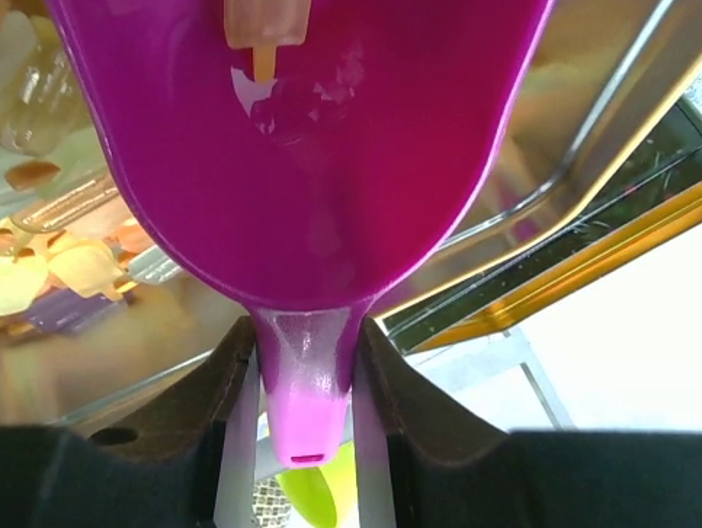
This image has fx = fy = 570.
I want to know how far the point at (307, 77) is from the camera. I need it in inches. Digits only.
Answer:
3.9
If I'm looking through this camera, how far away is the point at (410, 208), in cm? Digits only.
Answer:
10.2
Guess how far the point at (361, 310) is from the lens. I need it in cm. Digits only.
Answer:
11.4
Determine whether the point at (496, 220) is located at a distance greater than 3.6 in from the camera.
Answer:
yes
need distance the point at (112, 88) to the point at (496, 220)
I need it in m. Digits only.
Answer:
0.144
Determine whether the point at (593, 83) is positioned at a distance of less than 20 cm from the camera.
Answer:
yes
